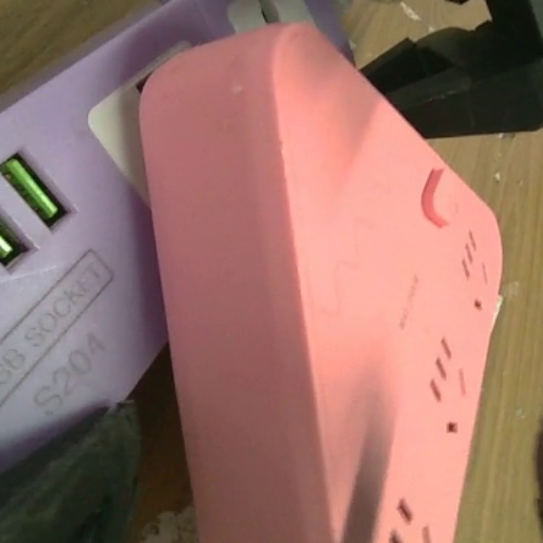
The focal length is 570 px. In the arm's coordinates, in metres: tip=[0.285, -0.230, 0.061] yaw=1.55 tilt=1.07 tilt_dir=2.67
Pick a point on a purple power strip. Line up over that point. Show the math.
Purple power strip: at (57, 332)
Going straight down, the gripper lands at: (333, 440)
Gap right in the picture ≈ -0.043 m
Gap up in the picture ≈ 0.014 m
Picture right, in the arm's axes = (cos(yaw), sin(yaw)) = (cos(1.55), sin(1.55)) = (0.021, 1.000)
Picture up, in the arm's axes = (-sin(yaw), cos(yaw)) = (-1.000, 0.021)
Move = gap right * picture right + gap up * picture up = -0.043 * (0.021, 1.000) + 0.014 * (-1.000, 0.021) = (-0.015, -0.043) m
New position = tip + move = (0.285, -0.230) + (-0.015, -0.043) = (0.270, -0.273) m
Distance to move = sqrt((-0.015)^2 + (-0.043)^2) = 0.046 m
Lined up already (within 0.02 m)? 0.046 >= 0.02, so no
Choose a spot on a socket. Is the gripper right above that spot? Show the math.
Socket: at (332, 324)
Going straight down, the gripper lands at: (333, 440)
Gap right in the picture ≈ -0.006 m
Gap up in the picture ≈ 0.017 m
Picture right, in the arm's axes = (cos(yaw), sin(yaw)) = (cos(1.55), sin(1.55)) = (0.021, 1.000)
Picture up, in the arm's axes = (-sin(yaw), cos(yaw)) = (-1.000, 0.021)
Move = gap right * picture right + gap up * picture up = -0.006 * (0.021, 1.000) + 0.017 * (-1.000, 0.021) = (-0.017, -0.006) m
New position = tip + move = (0.285, -0.230) + (-0.017, -0.006) = (0.268, -0.236) m
Distance to move = sqrt((-0.017)^2 + (-0.006)^2) = 0.018 m
Lined up (within 0.02 m)? 0.018 < 0.02, so yes
